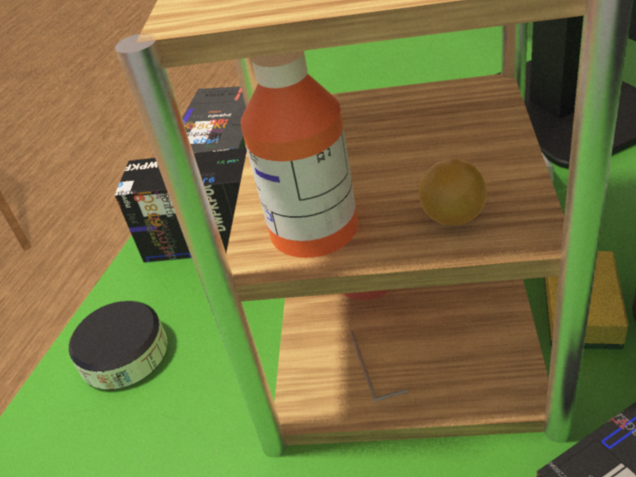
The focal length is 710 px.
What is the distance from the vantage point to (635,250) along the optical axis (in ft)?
2.202

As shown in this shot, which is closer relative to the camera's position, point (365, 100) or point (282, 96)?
point (282, 96)

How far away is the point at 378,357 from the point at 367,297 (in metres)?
0.069

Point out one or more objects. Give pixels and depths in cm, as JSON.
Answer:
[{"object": "hex key", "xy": [367, 375], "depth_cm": 58.7}, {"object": "can", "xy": [118, 344], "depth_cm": 63.4}, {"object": "ball", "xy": [452, 192], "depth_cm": 43.2}, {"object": "bottle", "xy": [299, 158], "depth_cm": 40.8}]

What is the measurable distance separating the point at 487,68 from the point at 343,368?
54.9 centimetres

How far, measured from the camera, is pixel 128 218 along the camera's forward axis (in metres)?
0.728

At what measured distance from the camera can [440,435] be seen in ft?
1.811

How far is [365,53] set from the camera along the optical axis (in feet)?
3.474

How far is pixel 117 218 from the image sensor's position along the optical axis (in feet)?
7.815

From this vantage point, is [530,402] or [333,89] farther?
[333,89]

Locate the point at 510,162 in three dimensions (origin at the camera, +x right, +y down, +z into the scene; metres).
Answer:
(0.137, -0.054, 0.503)

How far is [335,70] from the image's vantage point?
1.033 metres

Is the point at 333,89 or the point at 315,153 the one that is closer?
the point at 315,153

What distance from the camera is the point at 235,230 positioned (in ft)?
1.615

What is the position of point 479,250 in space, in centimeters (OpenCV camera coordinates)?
(10.1, 0.7, 44.0)

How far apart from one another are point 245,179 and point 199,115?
1.152 ft

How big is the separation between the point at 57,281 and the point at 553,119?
174.4 centimetres

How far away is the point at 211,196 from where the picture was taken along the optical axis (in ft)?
2.317
